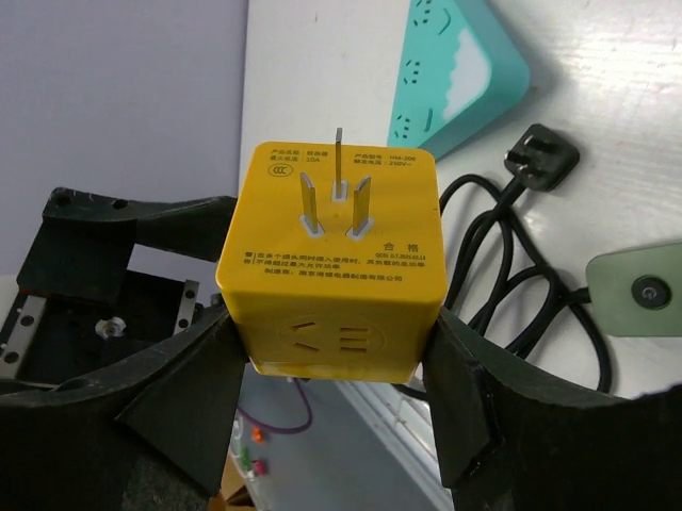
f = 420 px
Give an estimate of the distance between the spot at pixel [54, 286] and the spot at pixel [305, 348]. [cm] 17.9
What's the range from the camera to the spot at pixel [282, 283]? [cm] 10.5
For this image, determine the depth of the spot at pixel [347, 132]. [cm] 45.9
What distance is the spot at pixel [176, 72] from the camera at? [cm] 63.4
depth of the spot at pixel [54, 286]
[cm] 22.8
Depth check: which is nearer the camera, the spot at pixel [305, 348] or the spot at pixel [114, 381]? spot at pixel [114, 381]
